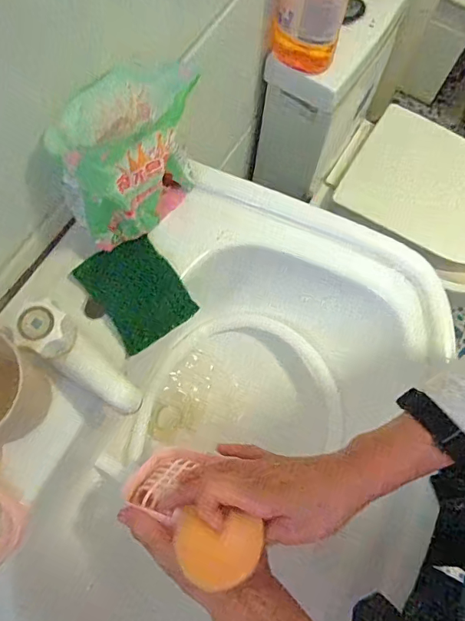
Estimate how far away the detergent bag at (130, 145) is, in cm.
42.5
